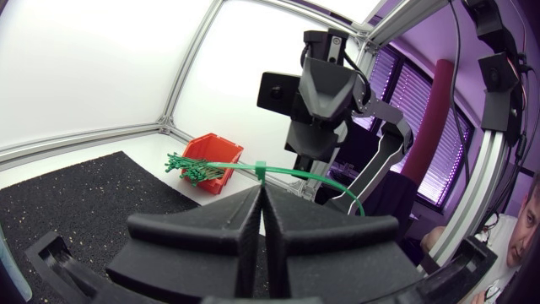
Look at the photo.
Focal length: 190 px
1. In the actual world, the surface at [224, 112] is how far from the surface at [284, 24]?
roughly 48.0 centimetres
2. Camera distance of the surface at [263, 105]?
roughly 22.1 centimetres
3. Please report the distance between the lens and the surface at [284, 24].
roughly 73.1 centimetres
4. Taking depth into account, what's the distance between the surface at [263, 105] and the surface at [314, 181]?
roughly 63.3 centimetres
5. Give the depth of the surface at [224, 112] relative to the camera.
roughly 82.1 centimetres
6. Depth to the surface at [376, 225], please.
roughly 3.8 centimetres
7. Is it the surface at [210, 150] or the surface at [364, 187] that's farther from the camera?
the surface at [210, 150]
